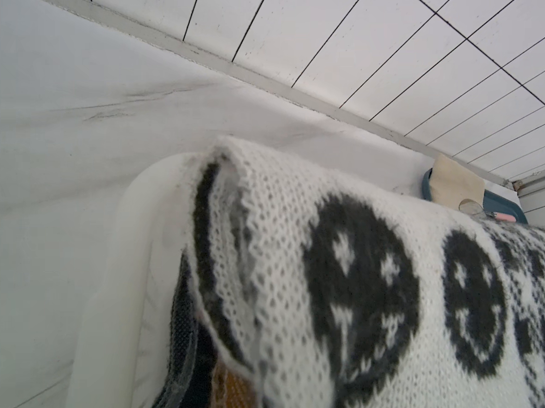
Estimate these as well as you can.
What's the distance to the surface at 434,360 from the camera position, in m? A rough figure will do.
around 0.11 metres
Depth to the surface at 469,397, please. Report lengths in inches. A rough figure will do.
around 5 inches
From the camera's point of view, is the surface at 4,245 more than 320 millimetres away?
no
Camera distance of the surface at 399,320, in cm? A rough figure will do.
around 10 centimetres
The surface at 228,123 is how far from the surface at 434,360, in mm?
around 249 millimetres
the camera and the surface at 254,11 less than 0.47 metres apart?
yes
